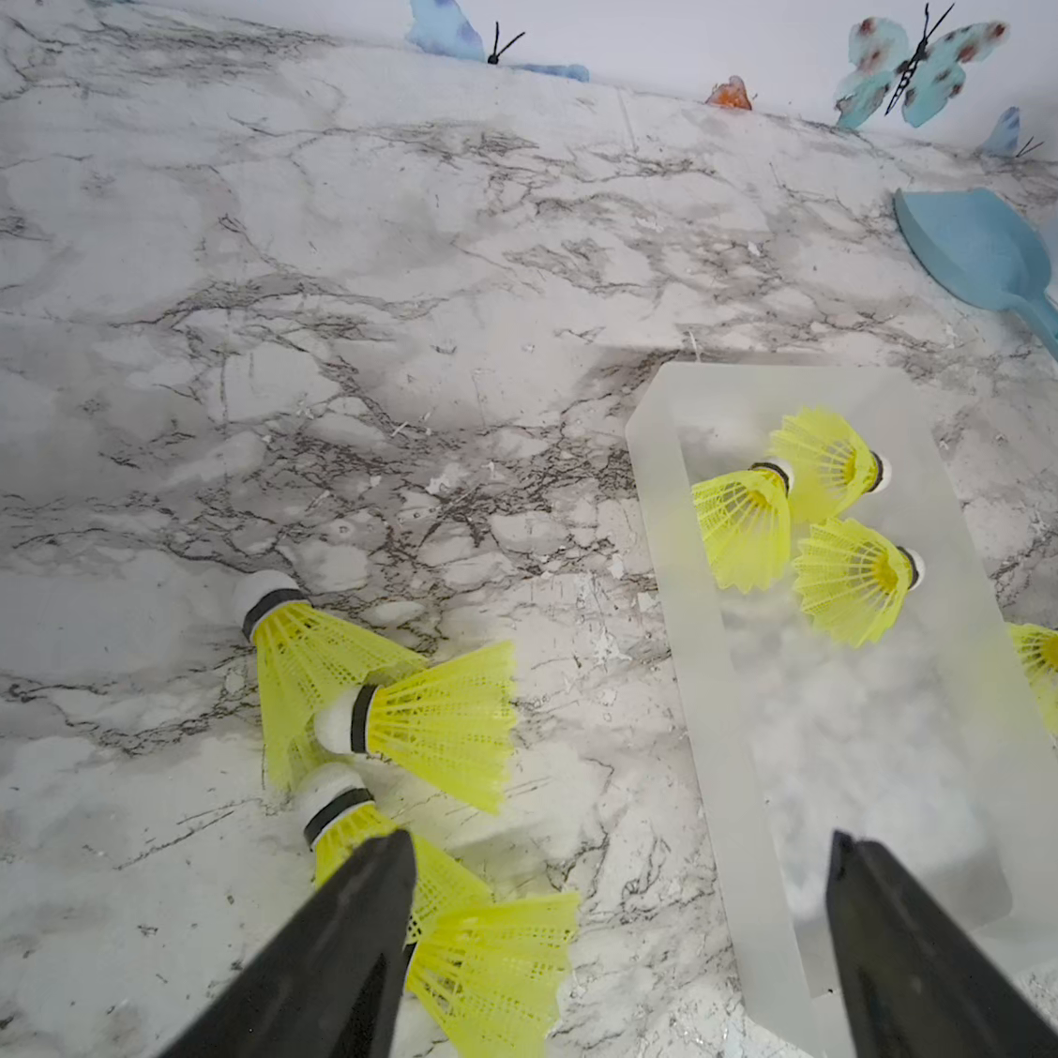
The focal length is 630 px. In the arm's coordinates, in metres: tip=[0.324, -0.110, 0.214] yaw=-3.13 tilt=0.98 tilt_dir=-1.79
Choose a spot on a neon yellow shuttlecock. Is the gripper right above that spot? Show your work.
Neon yellow shuttlecock: pixel (854, 571)
Where the gripper would land: (462, 853)
Error right in the image ~ 0.193 m
Error up in the image ~ 0.128 m
Image right, in the arm's axes = (cos(yaw), sin(yaw)) = (cos(-3.13), sin(-3.13)) = (-1.000, -0.012)
Image up, in the arm's axes = (-sin(yaw), cos(yaw)) = (0.012, -1.000)
Move = error right * image right + error up * image up = 0.193 * (-1.000, -0.012) + 0.128 * (0.012, -1.000) = (-0.191, -0.130) m
Target = tip + move = (0.324, -0.110) + (-0.191, -0.130) = (0.133, -0.240) m
Length of the move = sqrt((-0.191)**2 + (-0.130)**2) = 0.231 m
Lined up (within 0.02 m)? 0.231 >= 0.02, so no
